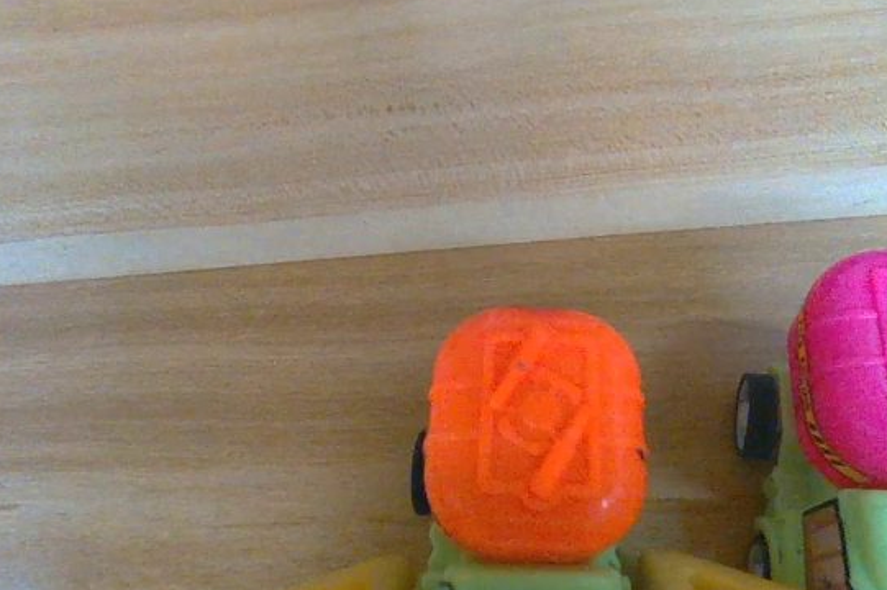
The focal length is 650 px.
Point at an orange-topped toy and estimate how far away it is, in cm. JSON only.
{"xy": [536, 451], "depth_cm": 7.0}
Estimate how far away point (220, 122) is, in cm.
13.7
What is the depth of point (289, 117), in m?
0.136
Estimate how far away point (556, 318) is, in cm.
8.0
